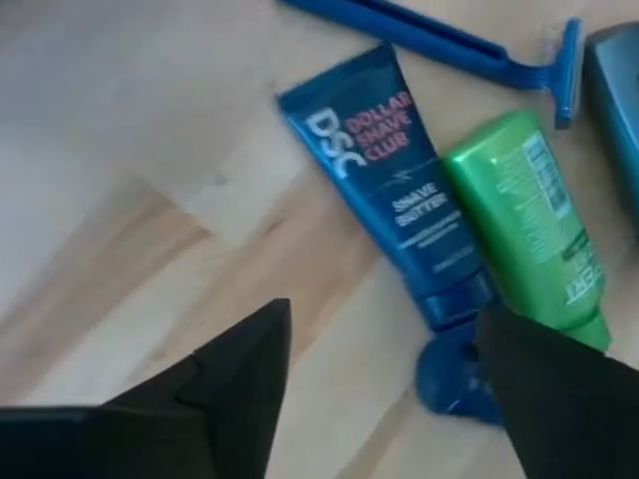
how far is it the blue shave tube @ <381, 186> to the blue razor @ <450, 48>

around 2.3 inches

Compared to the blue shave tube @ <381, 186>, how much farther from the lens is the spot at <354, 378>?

around 1.0 inches

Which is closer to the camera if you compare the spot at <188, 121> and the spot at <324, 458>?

the spot at <188, 121>

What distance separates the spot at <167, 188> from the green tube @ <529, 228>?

around 4.9 inches

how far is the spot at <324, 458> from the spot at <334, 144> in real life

around 4.8 inches

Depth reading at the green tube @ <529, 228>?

around 5.7 inches

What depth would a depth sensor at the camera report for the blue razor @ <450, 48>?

around 6.1 inches

